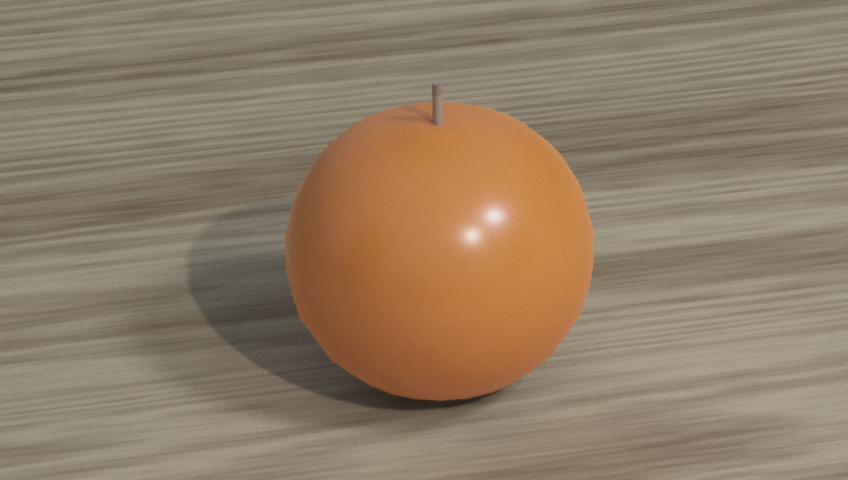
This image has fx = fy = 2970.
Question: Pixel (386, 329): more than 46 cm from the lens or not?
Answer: Yep

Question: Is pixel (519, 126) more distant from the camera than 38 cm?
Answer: Yep

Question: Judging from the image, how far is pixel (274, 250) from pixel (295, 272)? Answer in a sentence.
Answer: In the real scene, pixel (274, 250) and pixel (295, 272) are separated by 8.0 cm, point to point.

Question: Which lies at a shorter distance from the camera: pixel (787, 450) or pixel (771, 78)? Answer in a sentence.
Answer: Between pixel (787, 450) and pixel (771, 78), the one that comes first in depth is pixel (787, 450).

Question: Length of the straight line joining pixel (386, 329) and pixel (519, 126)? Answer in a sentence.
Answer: The segment joining pixel (386, 329) and pixel (519, 126) has a length of 5.8 cm.

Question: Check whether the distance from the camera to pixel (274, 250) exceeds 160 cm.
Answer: Nope

